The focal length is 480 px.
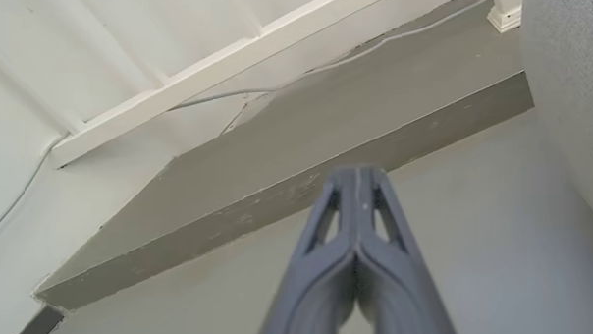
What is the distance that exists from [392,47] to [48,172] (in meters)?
0.688

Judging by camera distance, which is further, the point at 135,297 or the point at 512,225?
the point at 135,297

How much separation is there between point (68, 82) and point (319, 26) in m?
0.484

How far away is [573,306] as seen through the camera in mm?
483

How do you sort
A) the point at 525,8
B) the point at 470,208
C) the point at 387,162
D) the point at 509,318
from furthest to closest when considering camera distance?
the point at 387,162, the point at 470,208, the point at 509,318, the point at 525,8

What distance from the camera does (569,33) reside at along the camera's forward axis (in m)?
0.338

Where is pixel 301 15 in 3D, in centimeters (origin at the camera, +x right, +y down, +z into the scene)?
(0.9, -24.0, 75.3)

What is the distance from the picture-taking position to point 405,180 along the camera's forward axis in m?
0.743

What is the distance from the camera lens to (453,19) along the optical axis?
86.3cm

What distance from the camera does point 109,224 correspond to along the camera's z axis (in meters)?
1.006

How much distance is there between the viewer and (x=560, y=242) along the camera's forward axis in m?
0.537

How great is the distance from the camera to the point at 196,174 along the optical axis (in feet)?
3.164

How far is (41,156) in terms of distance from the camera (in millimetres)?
918

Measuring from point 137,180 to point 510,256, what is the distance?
0.763 meters

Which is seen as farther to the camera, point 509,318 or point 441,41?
point 441,41

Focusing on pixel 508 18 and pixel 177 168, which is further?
pixel 177 168

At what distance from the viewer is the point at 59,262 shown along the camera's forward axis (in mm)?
977

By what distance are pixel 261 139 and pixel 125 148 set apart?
29.6 cm

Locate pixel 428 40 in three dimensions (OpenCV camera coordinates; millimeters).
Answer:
(242, -231, 854)

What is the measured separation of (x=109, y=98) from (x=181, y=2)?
0.782ft

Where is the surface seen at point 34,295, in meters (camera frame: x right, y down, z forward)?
(-0.496, 0.243, 0.961)

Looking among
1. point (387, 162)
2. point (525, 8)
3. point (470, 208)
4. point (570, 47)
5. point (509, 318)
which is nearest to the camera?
point (570, 47)

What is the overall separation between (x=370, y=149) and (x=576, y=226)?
0.314 m
